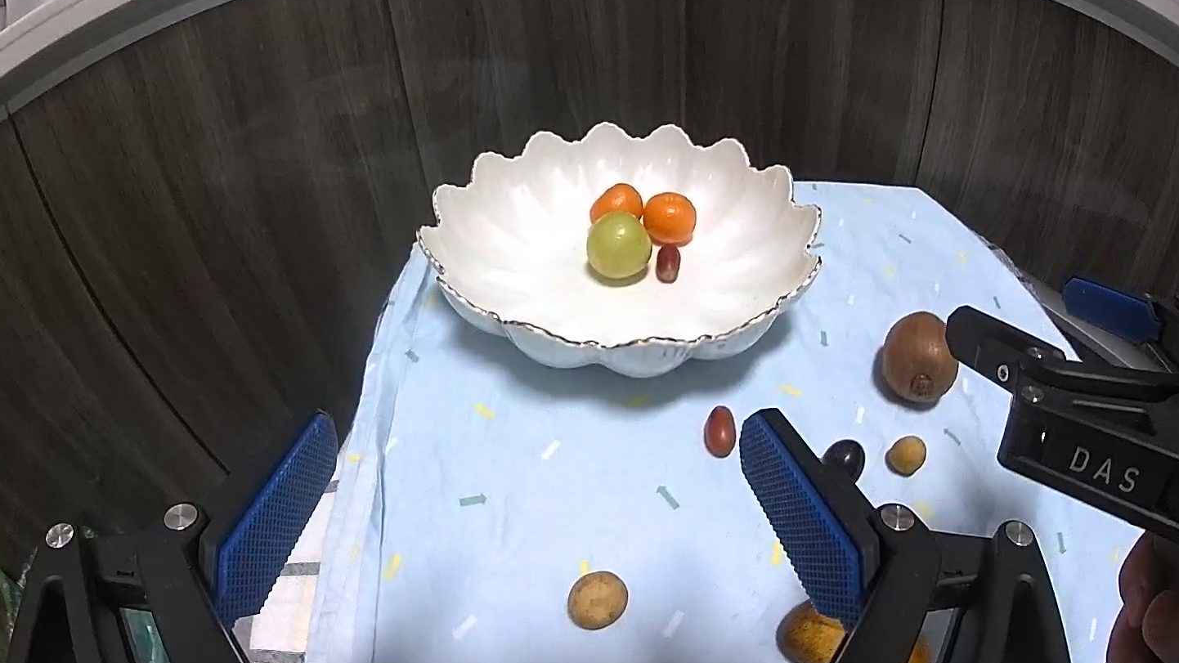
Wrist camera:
In reality, the green fruit is 2 inches wide.
The green fruit and the white scalloped bowl differ in depth, and the closer of them is the green fruit.
The kiwi near (917, 365) lies at roughly 9 inches from the camera.
